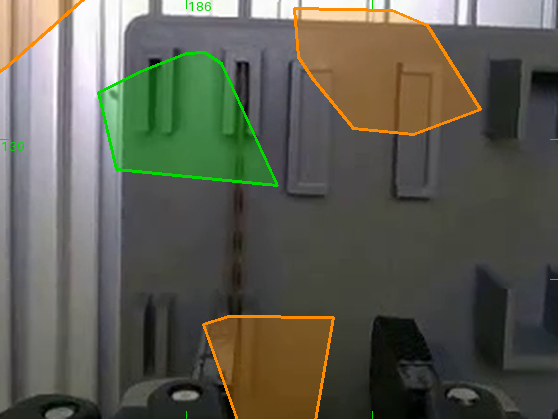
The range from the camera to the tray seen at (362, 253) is 338 mm.
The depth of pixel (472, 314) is 346 mm.
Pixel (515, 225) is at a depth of 341 mm.
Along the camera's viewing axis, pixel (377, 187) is 332 mm out.
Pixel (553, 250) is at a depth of 344 mm.
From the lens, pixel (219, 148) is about 325 mm away.
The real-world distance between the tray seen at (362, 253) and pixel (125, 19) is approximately 148 mm.
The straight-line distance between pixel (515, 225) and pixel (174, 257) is 154 mm.
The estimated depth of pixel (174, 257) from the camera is 333 mm.
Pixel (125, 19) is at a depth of 321 mm.
